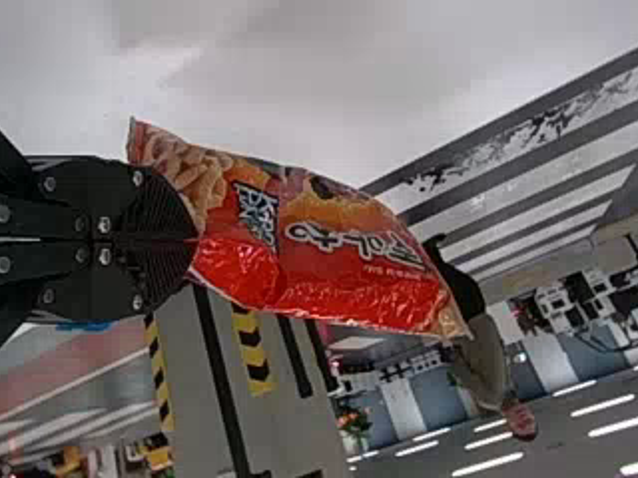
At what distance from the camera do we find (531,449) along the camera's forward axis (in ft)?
24.005

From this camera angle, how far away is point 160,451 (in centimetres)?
987.6

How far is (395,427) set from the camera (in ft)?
44.645

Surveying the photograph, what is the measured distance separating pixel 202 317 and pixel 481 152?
1707 millimetres

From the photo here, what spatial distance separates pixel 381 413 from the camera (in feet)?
45.403

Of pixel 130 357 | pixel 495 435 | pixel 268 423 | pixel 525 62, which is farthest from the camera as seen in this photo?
pixel 495 435

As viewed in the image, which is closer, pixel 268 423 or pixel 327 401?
pixel 268 423

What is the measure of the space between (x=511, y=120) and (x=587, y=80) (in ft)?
1.227

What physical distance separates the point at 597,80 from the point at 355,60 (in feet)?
7.256

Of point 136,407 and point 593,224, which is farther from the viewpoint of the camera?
point 136,407

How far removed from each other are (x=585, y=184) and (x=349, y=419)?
853.0 centimetres

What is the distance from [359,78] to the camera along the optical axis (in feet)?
1.323

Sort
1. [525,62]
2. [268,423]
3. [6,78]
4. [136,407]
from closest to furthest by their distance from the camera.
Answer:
[6,78], [525,62], [268,423], [136,407]

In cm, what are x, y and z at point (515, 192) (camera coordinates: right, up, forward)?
(143.4, 34.3, 312.7)

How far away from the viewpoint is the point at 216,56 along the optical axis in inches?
13.14

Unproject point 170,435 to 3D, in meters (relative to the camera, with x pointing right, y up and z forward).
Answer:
(-0.829, -1.098, 2.424)

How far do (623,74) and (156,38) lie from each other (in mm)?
2481

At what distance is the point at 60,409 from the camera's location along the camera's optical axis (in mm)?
4998

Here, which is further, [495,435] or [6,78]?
[495,435]

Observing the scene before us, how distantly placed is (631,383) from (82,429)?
1124.4 centimetres

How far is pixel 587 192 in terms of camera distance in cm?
371.5

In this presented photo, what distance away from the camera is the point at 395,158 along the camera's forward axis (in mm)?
556

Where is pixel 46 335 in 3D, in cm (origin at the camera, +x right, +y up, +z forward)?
(-172.6, -61.5, 275.9)
